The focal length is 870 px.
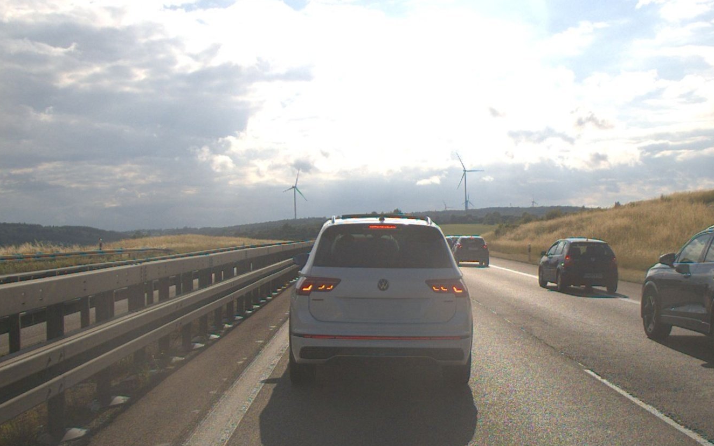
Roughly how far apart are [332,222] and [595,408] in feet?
9.52

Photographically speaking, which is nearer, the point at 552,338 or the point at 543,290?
the point at 552,338

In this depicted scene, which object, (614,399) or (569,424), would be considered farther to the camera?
(614,399)

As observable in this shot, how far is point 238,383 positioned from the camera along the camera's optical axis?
8.77 metres

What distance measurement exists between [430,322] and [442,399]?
69 cm

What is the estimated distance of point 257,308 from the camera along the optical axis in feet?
61.0

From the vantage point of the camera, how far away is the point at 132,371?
10.4m

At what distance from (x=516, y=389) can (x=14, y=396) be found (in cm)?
488

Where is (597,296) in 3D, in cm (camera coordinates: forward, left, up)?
(2145, -598, -175)

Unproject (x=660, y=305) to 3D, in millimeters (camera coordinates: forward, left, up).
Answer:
(12992, -4566, -1186)

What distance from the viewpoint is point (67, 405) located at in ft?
23.2

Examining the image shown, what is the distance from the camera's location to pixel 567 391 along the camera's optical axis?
841 cm

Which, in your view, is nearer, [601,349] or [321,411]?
[321,411]

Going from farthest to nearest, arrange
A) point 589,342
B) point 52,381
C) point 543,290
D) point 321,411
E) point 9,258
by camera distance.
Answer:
point 9,258
point 543,290
point 589,342
point 321,411
point 52,381

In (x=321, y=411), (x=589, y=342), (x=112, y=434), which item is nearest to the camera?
(x=112, y=434)

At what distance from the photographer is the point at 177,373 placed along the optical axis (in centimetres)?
983

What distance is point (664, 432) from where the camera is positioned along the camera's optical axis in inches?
260

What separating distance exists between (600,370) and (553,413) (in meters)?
2.50

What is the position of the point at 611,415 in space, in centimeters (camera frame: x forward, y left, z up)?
(732, -216, -155)

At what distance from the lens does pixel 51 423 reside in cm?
756

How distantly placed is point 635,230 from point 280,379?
56927mm

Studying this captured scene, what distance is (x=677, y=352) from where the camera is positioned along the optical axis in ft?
36.5

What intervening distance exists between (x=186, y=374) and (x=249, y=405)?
2.14m
